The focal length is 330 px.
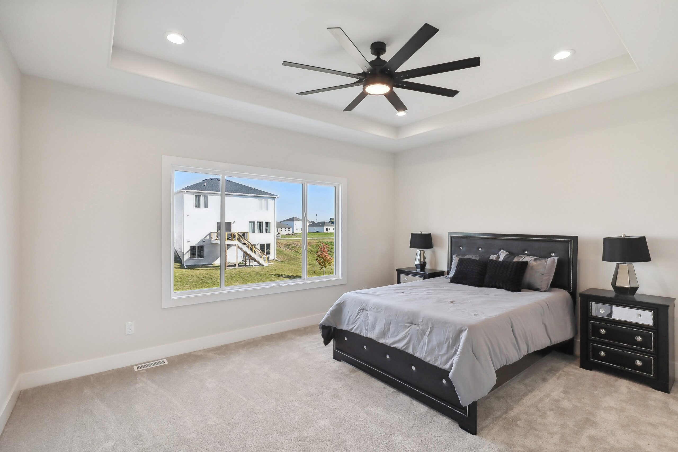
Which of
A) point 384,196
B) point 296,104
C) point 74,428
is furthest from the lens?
point 384,196

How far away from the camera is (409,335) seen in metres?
2.52

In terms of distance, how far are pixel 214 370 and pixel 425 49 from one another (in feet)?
10.9

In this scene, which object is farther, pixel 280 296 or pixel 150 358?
pixel 280 296

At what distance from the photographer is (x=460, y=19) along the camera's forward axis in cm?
230

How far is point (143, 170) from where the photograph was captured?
325 centimetres

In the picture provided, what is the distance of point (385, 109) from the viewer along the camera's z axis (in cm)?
405

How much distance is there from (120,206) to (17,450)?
1.91 metres

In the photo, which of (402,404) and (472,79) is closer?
(402,404)

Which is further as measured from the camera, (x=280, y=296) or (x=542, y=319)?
(x=280, y=296)

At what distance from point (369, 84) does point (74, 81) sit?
2517 mm

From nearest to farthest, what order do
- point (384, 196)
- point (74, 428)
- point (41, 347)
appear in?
point (74, 428) < point (41, 347) < point (384, 196)

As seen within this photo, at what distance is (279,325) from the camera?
13.7 ft

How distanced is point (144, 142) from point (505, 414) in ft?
12.6

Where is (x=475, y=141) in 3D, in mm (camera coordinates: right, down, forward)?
(1824, -1123, 4457)

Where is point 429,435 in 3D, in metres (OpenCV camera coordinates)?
(0.58, 1.33, 2.12)

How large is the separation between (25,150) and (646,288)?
219 inches

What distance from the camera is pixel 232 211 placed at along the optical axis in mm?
4012

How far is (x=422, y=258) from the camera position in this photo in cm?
489

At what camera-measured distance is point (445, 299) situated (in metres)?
3.01

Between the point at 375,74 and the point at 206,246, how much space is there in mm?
2613

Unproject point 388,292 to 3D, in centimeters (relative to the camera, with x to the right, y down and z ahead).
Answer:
(49, 66, 330)

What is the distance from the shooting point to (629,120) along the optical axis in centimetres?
321
